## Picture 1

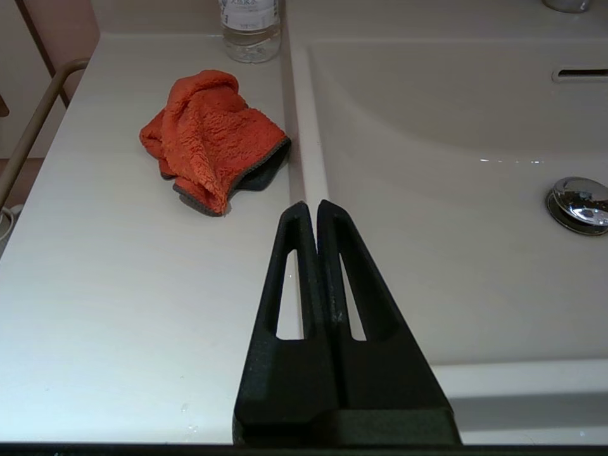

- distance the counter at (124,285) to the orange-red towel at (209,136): 12.9 cm
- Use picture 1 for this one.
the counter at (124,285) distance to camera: 28.6 cm
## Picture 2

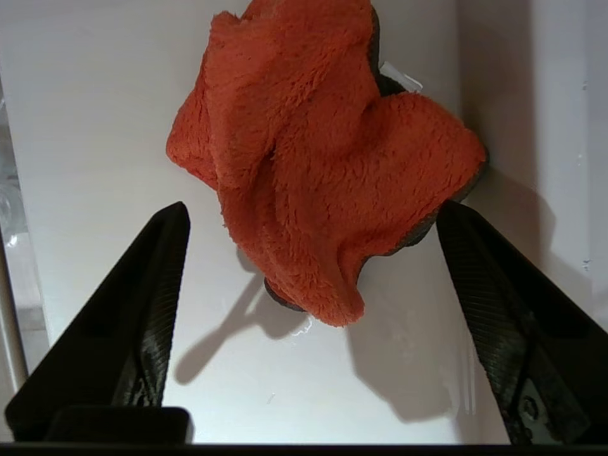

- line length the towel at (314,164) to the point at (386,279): 8.4 cm
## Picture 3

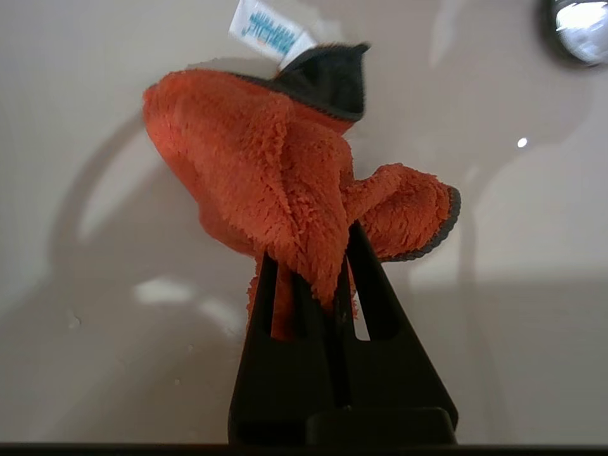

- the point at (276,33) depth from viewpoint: 22.3 cm
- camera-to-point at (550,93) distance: 25.9 cm
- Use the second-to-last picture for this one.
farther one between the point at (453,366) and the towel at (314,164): The point at (453,366)
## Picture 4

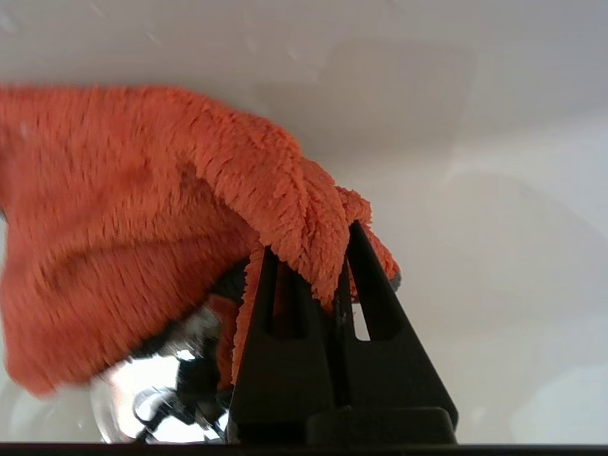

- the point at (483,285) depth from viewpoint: 19.1 cm
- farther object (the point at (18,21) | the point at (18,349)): The point at (18,349)
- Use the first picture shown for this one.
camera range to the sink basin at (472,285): 36.5 cm
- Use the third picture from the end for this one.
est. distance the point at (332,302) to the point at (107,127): 14.7 cm
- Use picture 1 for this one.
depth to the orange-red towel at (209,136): 32.1 cm
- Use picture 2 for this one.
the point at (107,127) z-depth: 20.9 cm
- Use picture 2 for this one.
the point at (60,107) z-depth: 20.9 cm
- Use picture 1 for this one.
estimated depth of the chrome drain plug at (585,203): 43.5 cm
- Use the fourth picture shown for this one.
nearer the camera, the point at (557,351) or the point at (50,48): The point at (50,48)
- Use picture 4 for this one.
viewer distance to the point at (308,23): 13.9 cm
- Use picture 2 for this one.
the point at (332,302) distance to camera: 15.9 cm
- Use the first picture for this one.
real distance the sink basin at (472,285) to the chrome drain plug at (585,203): 17.2 cm
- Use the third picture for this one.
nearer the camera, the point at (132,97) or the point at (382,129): The point at (132,97)
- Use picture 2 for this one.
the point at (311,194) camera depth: 15.3 cm
